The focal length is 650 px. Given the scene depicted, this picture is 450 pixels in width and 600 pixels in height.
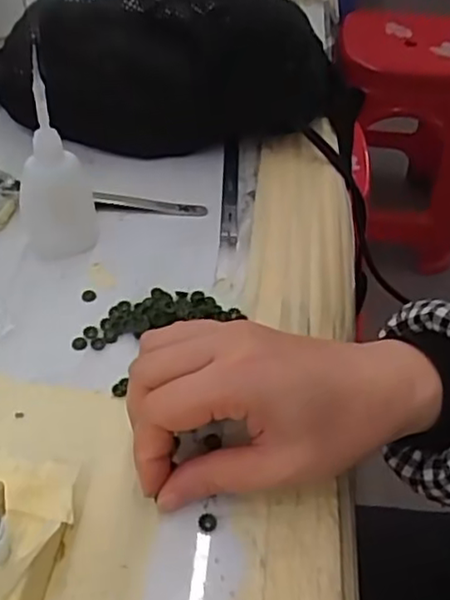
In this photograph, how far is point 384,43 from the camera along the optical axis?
4.491 feet

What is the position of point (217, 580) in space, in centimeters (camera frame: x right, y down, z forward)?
(-0.3, 11.9, 27.7)

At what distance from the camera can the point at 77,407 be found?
0.334 metres

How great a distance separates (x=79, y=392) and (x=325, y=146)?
0.894ft

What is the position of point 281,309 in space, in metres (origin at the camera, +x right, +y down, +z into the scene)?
(0.033, 0.005, 0.384)

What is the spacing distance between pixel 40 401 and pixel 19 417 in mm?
13

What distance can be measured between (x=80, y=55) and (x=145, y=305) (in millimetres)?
186

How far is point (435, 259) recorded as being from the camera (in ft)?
5.182

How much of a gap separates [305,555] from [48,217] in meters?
0.265

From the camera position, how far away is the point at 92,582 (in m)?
0.274

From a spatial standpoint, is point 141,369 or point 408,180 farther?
point 408,180

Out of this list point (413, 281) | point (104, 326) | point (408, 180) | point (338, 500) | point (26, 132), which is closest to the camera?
point (338, 500)

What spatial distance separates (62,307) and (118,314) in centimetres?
3.4

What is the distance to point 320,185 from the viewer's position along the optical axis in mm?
476

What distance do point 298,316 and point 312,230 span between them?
0.078 meters

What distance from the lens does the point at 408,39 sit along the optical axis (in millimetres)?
1380

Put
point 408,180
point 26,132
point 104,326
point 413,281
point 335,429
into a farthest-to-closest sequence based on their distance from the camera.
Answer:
point 408,180, point 413,281, point 26,132, point 104,326, point 335,429

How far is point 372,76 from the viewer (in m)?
1.298

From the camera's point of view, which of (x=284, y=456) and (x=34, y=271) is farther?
(x=34, y=271)

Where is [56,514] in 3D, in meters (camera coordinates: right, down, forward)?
(-0.067, 0.085, 0.258)

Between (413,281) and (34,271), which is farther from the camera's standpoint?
(413,281)

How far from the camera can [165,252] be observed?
1.381ft

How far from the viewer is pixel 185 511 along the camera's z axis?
11.64 inches
